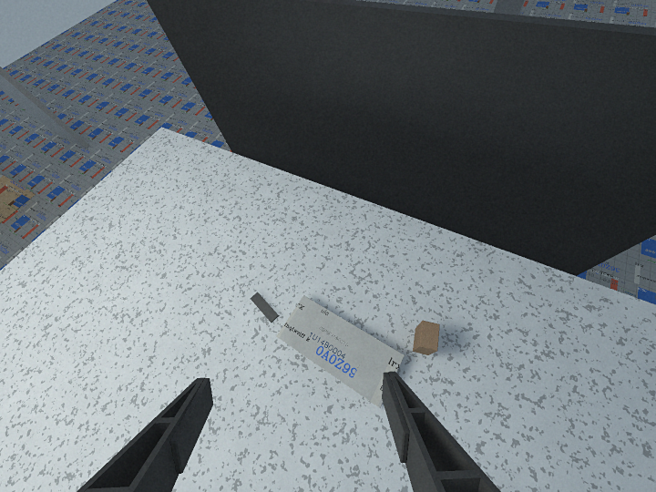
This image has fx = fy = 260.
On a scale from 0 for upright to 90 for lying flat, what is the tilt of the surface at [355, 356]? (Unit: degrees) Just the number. 90
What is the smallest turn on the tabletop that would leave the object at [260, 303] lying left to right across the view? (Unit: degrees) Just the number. 45
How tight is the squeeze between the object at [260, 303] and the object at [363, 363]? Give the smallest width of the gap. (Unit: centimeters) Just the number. 2.8
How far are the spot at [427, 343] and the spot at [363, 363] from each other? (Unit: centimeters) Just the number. 11.1
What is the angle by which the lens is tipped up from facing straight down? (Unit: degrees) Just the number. 29
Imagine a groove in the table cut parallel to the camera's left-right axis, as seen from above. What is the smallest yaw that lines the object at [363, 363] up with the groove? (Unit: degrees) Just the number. 32
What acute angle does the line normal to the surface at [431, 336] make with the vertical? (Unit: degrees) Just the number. 0
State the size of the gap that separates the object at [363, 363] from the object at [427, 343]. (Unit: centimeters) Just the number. 1.9
